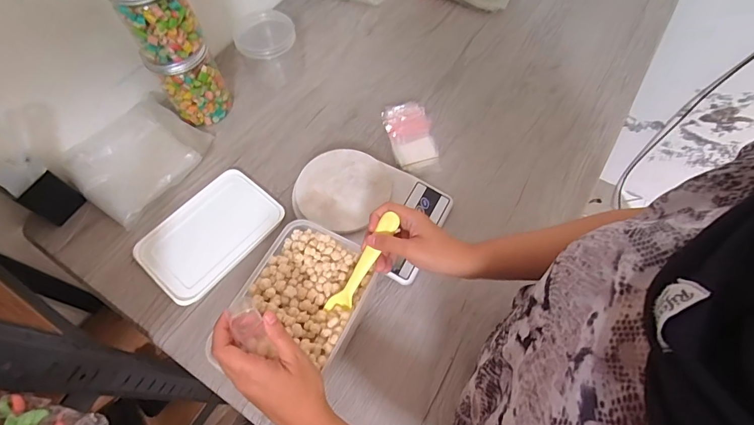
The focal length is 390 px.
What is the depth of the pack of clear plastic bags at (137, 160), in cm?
59.3
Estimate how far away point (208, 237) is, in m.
0.556
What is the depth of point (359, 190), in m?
0.540
